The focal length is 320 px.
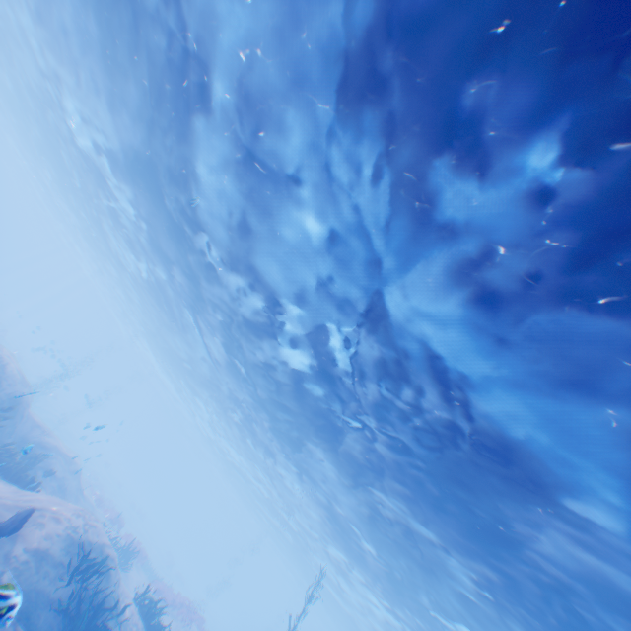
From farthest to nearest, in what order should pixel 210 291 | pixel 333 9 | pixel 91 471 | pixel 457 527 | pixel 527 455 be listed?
pixel 91 471
pixel 210 291
pixel 457 527
pixel 527 455
pixel 333 9

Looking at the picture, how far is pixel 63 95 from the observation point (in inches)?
816

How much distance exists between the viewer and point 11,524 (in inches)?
340

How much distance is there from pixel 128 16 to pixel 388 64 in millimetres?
11468

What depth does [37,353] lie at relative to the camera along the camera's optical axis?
52.0 m

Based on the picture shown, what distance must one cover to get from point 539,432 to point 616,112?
21.8ft

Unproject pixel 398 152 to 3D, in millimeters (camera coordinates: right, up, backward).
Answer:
(1808, 3542, -6848)

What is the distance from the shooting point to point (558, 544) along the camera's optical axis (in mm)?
8945

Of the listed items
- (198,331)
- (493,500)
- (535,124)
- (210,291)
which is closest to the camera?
(535,124)

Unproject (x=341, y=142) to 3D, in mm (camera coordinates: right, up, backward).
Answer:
(640, 4238, -7727)

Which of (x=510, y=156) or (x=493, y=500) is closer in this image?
(x=510, y=156)

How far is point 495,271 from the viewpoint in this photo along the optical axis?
6602 mm

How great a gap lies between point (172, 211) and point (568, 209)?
17363 mm

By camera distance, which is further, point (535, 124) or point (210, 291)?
point (210, 291)

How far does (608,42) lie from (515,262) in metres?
3.30

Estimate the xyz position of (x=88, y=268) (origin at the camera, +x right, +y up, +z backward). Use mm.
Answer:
(-40180, 8280, -55781)

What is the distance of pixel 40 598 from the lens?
8.56 m

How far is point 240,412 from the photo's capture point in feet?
90.9

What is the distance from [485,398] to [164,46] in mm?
15215

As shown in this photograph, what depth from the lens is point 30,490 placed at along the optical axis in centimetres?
1162

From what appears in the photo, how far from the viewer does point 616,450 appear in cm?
658

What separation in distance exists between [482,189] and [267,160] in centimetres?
655

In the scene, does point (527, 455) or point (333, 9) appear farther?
point (527, 455)
